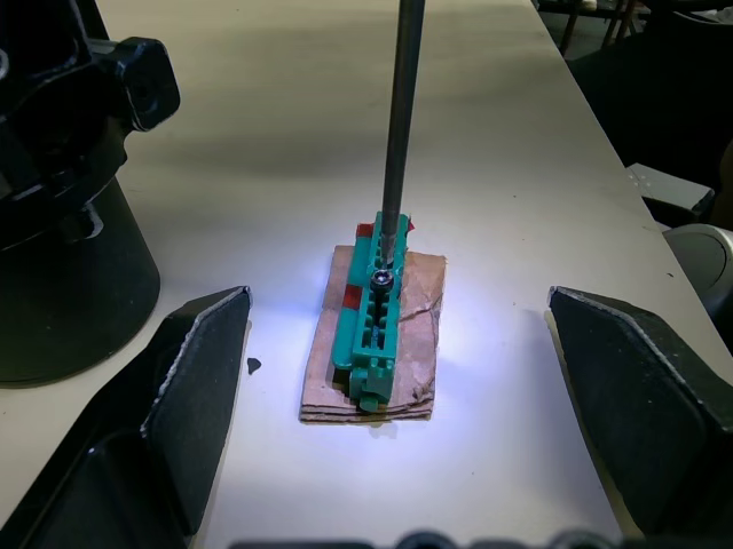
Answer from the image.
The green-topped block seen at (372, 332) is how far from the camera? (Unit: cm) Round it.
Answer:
9 cm
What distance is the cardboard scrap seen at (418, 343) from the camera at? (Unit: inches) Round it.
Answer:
4 in
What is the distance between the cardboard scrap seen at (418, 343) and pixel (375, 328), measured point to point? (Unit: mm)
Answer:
19 mm
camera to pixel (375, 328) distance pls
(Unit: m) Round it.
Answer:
0.09 m
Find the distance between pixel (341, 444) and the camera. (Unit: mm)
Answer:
88 mm
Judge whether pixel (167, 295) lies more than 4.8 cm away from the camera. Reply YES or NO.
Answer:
YES
